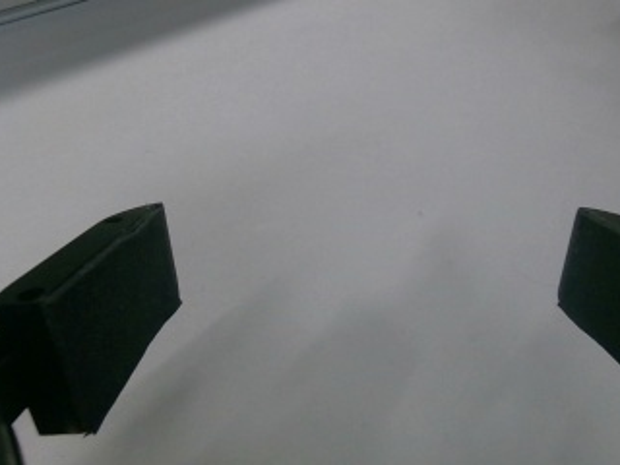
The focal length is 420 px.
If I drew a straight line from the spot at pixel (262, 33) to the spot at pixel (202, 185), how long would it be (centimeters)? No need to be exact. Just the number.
9
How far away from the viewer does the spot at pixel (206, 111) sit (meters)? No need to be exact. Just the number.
0.17
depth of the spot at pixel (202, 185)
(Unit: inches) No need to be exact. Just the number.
6
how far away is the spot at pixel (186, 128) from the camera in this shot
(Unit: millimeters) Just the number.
164
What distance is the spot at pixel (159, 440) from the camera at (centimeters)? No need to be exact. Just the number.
11
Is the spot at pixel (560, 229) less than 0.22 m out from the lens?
yes
